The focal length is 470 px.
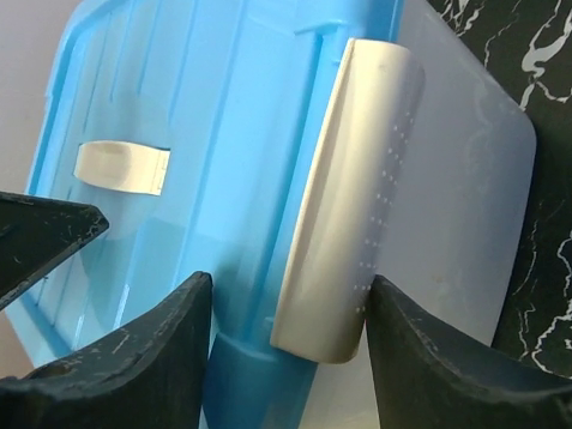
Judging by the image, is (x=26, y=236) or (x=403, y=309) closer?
(x=403, y=309)

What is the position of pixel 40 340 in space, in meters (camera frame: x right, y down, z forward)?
(-0.134, 0.069, 0.255)

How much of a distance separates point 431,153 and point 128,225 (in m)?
0.13

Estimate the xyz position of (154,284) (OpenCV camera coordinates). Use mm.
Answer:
(-51, 27, 181)

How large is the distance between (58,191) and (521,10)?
1.033ft

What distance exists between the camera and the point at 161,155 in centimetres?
19.8

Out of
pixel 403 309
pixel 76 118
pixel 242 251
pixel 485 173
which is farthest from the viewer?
pixel 76 118

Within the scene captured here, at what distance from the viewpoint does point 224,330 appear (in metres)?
0.14

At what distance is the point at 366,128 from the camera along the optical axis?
0.12 m

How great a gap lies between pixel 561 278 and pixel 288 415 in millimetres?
182

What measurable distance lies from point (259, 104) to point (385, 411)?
0.10m

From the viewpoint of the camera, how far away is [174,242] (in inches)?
6.85

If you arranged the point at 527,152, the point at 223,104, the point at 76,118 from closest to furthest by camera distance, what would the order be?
the point at 223,104, the point at 527,152, the point at 76,118

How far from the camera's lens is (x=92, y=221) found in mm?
215

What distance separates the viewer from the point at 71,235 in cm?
20.8

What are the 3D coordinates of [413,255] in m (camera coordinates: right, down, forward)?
(0.050, 0.016, 0.182)

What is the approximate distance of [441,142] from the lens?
7.35 inches

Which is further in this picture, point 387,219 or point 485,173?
point 485,173

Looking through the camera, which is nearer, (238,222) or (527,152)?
(238,222)

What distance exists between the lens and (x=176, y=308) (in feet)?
0.37

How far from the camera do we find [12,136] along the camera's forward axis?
453mm

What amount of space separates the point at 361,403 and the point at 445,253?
0.07 meters

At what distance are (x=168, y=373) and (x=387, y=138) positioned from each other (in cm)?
7.6
